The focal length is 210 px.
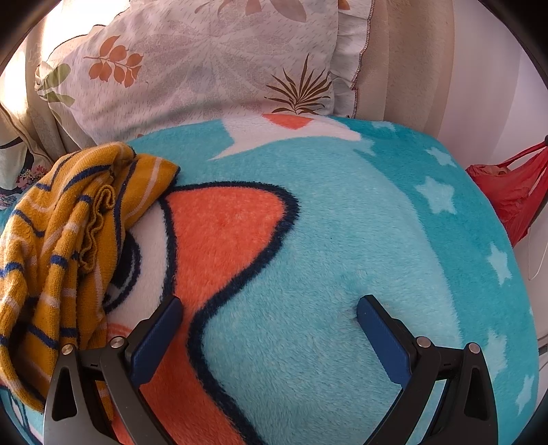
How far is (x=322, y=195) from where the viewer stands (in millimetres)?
146

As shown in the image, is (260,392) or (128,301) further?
(128,301)

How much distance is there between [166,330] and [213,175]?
0.130 metres

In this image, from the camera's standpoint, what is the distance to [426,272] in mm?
110

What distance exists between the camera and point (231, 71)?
0.570 feet

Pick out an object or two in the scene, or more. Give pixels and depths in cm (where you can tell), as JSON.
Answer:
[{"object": "garment", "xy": [62, 246]}, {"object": "leaf pillow", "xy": [206, 68], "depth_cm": 16.6}, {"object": "blanket", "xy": [343, 240], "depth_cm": 12.4}, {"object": "red plastic bag", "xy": [507, 192]}]

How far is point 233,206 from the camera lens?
147mm

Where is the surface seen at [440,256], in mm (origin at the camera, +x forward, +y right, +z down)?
(118, 125, 16)

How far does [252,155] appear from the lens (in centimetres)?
18.3

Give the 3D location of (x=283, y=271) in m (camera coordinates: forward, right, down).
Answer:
(0.116, 0.007, 0.020)

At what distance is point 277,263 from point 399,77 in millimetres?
314

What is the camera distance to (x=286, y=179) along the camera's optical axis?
158mm

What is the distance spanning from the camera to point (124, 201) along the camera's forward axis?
118 mm

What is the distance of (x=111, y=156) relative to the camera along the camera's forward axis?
0.108 m

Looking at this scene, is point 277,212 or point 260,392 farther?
point 277,212

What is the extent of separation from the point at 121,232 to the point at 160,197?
0.184ft

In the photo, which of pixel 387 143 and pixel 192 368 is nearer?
pixel 192 368

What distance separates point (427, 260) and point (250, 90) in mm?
242
